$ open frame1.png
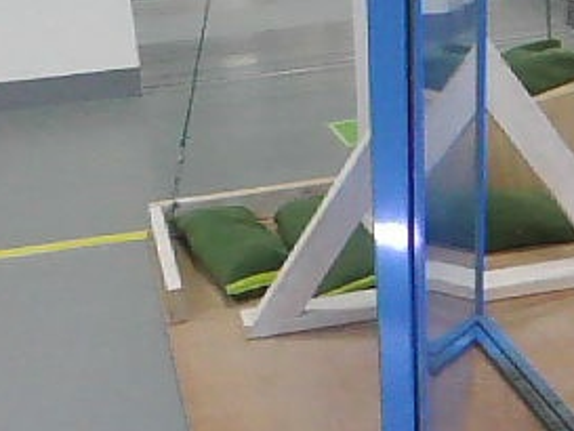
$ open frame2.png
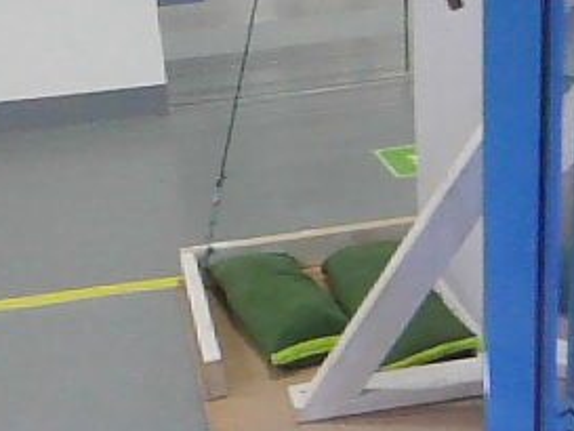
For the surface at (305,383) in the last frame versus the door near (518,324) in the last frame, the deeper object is the surface at (305,383) in the last frame.
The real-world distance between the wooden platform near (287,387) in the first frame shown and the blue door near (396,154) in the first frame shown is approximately 3 ft.
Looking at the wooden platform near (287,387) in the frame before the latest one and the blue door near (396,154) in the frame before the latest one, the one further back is the wooden platform.
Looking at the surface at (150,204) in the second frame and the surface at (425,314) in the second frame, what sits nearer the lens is the surface at (425,314) in the second frame.
